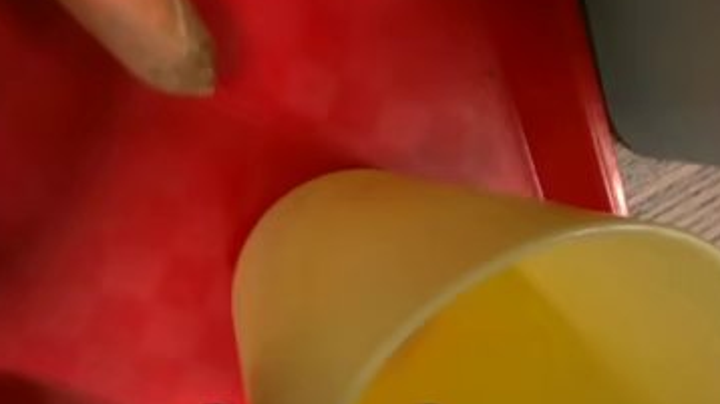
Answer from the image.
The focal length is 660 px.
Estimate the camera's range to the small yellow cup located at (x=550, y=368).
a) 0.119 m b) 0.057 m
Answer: a)
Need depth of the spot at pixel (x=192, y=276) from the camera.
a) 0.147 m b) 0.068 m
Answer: a)
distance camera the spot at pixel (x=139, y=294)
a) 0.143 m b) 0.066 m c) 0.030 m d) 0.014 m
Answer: a)
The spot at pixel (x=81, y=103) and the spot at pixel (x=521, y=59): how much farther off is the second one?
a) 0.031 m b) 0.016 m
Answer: a)
